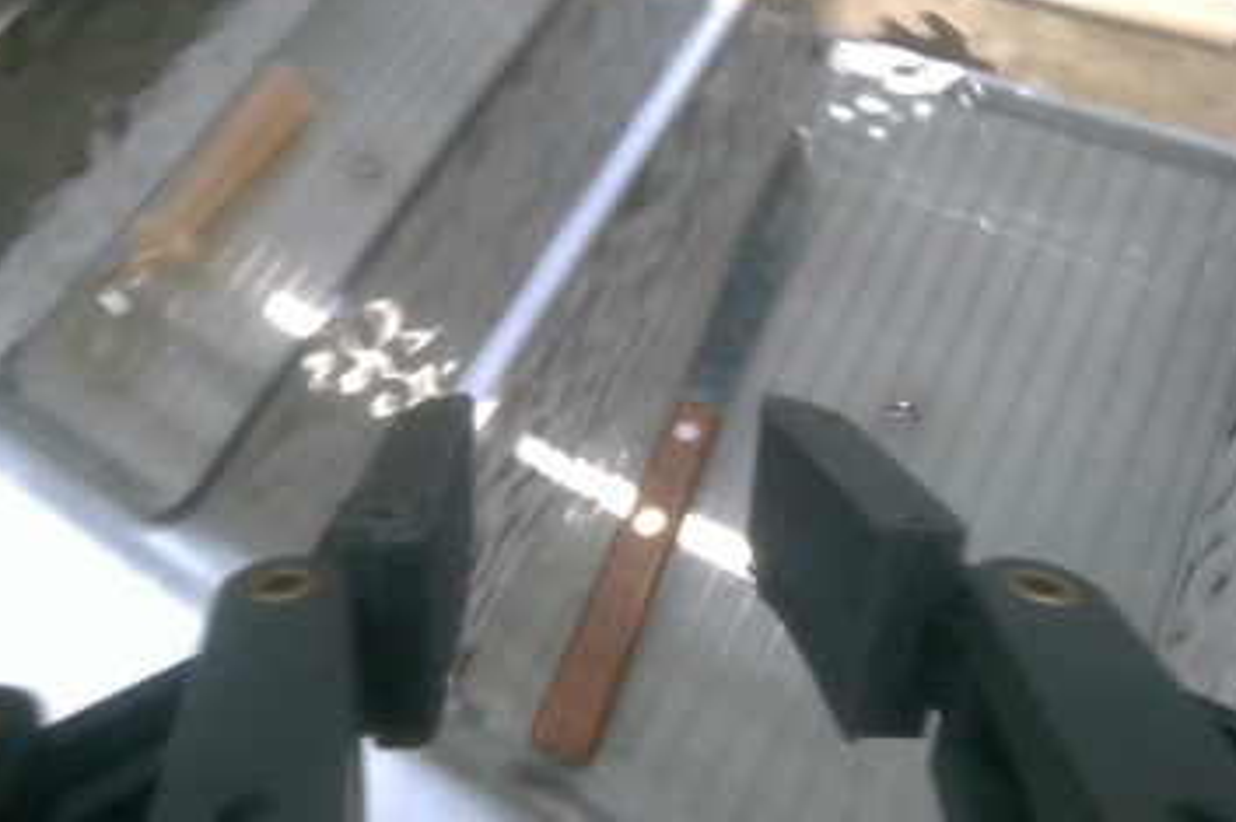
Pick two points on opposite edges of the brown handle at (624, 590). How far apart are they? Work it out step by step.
Real size ~ 10.1 cm
Edge pixels: (557, 758), (699, 404)
Size in pixels = sqrt((699 - 557)**2 + (758 - 404)**2) = 381 px
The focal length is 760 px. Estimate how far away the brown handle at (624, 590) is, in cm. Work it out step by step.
Distance from the camera = focal length * real size / size in pixels = 760 * 10.1 / 381 = 20.1 cm
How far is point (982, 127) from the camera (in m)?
0.246
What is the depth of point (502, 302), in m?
0.237
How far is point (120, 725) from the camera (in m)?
0.060
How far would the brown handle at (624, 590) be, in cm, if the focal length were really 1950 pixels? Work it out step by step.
Distance from the camera = focal length * real size / size in pixels = 1950 * 10.1 / 381 = 51.7 cm
